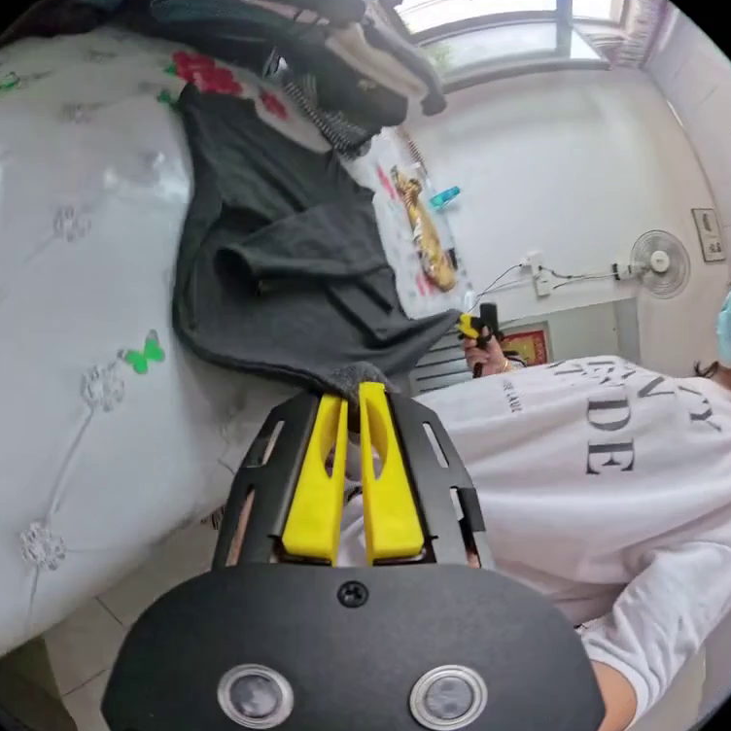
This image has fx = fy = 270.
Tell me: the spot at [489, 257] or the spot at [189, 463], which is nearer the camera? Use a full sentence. Measured from the camera, the closer of the spot at [489, 257] and the spot at [189, 463] is the spot at [189, 463].
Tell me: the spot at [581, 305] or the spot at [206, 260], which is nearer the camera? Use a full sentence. Measured from the camera, the closer of the spot at [581, 305] and the spot at [206, 260] is the spot at [206, 260].
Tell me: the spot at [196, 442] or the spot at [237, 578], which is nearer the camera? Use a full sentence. Measured from the camera, the closer of the spot at [196, 442] and the spot at [237, 578] is the spot at [237, 578].
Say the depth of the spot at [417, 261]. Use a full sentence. The image puts the spot at [417, 261] at a depth of 0.940m.
